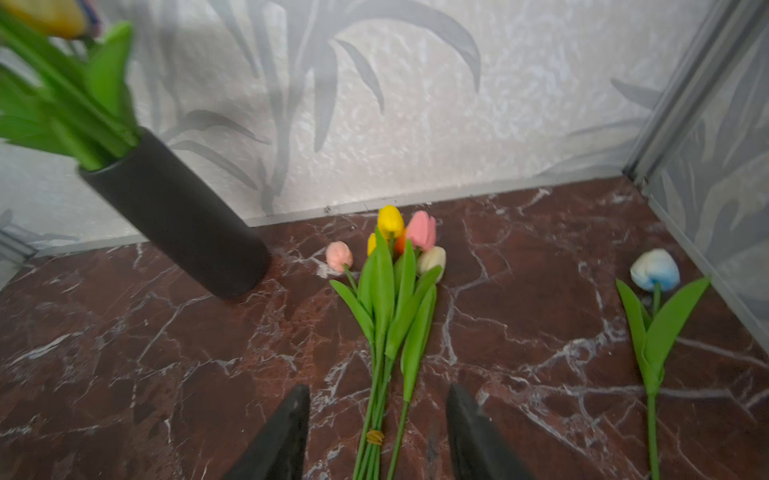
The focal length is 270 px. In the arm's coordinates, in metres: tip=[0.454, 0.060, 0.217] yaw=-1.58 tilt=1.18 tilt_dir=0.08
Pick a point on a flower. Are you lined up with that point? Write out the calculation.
Flower: at (655, 269)
Where the gripper would land, going straight down: (420, 450)
Error right in the picture ≈ 0.255 m
Error up in the picture ≈ 0.129 m
Picture right, in the arm's axes = (cos(yaw), sin(yaw)) = (cos(-1.58), sin(-1.58)) = (-0.009, -1.000)
Picture up, in the arm's axes = (-sin(yaw), cos(yaw)) = (1.000, -0.009)
Move = error right × picture right + error up × picture up = 0.255 × (-0.009, -1.000) + 0.129 × (1.000, -0.009) = (0.127, -0.256) m
Goal = tip + move = (0.454, 0.060) + (0.127, -0.256) = (0.581, -0.196) m
Length of the move = √(0.127² + (-0.256)²) = 0.286 m
Lined up (within 0.02 m)? 0.286 ≥ 0.02, so no
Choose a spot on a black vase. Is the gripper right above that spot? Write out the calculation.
Black vase: at (150, 187)
Where the gripper would land, going straight down: (420, 450)
Error right in the picture ≈ -0.226 m
Error up in the picture ≈ 0.191 m
Picture right, in the arm's axes = (cos(yaw), sin(yaw)) = (cos(-1.58), sin(-1.58)) = (-0.009, -1.000)
Picture up, in the arm's axes = (-sin(yaw), cos(yaw)) = (1.000, -0.009)
Move = error right × picture right + error up × picture up = -0.226 × (-0.009, -1.000) + 0.191 × (1.000, -0.009) = (0.193, 0.224) m
Goal = tip + move = (0.454, 0.060) + (0.193, 0.224) = (0.647, 0.284) m
Length of the move = √(0.193² + 0.224²) = 0.296 m
Lined up (within 0.02 m)? 0.296 ≥ 0.02, so no
